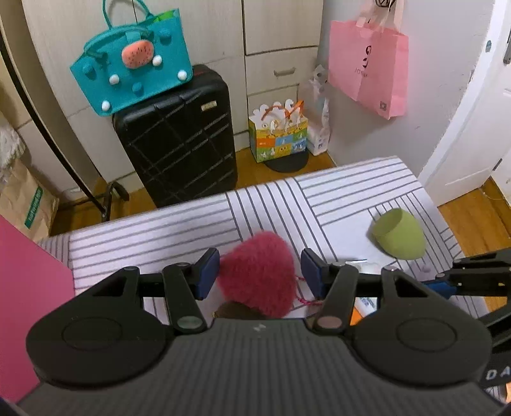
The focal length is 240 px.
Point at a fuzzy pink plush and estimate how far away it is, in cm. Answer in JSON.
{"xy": [256, 276], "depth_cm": 14.5}
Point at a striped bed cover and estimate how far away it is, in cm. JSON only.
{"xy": [325, 211], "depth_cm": 21.5}
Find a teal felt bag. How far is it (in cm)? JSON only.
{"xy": [128, 64], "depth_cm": 42.8}
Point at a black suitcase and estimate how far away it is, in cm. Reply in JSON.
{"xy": [176, 136], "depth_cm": 64.0}
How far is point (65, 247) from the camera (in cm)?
18.6
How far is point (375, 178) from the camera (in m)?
0.240
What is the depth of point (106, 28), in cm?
45.6
